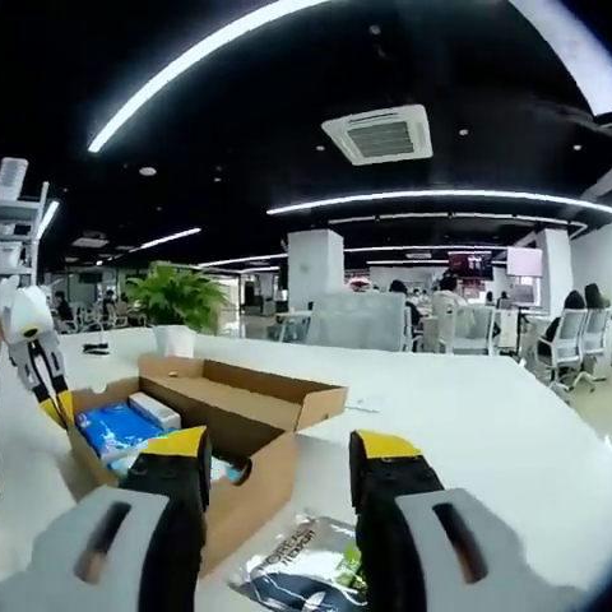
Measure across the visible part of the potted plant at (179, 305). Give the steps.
Physical size ~ 27.3 cm
Opposite edges: (149, 323), (217, 284)
Apparent size = sqrt((217 - 149)**2 + (323 - 284)**2) = 78 px
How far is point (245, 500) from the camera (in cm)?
17.6
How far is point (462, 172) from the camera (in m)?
2.464
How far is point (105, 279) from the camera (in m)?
5.157
